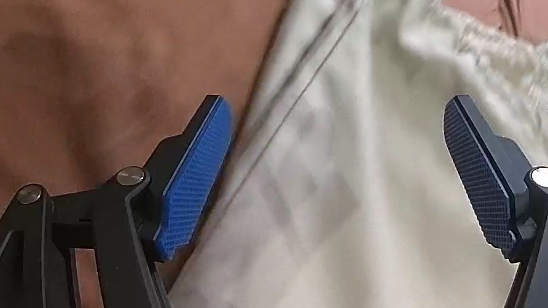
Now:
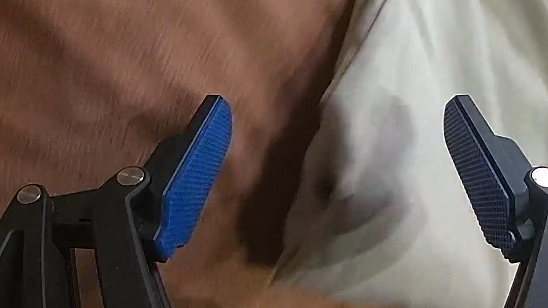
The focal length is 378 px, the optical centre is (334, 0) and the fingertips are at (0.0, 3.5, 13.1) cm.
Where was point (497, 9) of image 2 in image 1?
[423, 127]
